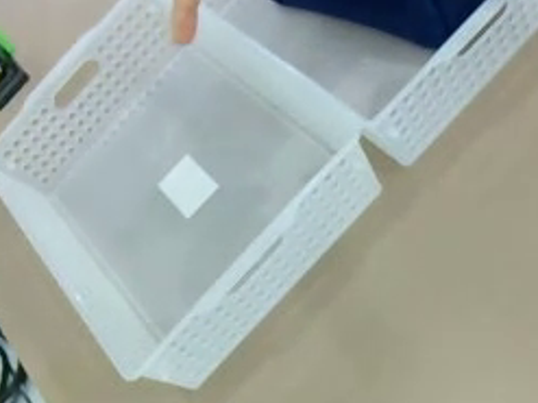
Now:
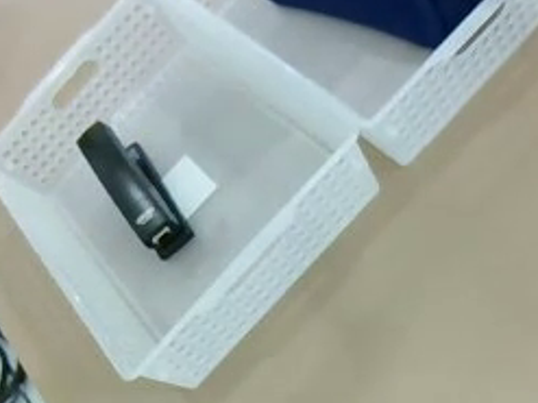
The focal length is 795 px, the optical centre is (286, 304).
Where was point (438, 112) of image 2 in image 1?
[441, 112]
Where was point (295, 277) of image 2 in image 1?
[297, 278]
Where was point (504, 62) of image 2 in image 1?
[506, 62]
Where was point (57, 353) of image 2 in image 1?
[59, 354]
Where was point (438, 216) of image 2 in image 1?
[441, 217]
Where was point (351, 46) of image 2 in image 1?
[354, 46]
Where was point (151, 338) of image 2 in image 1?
[153, 339]
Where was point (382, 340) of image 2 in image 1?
[384, 341]
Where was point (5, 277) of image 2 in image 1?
[6, 277]
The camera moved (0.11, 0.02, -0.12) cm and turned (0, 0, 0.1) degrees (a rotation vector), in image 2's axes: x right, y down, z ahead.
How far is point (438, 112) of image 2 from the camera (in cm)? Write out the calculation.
Same point in image 1: (441, 112)
Lens distortion: too large to triangulate
Estimated depth ≈ 51.1 cm
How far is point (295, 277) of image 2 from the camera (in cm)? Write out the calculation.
Same point in image 1: (297, 278)
Lens distortion: small
Without the rotation = (297, 278) rotated by (0, 0, -0.1) degrees = (297, 278)
Disparity in x = 297 - 295 = 2 px, too small to triangulate
Estimated depth ≈ 53.8 cm
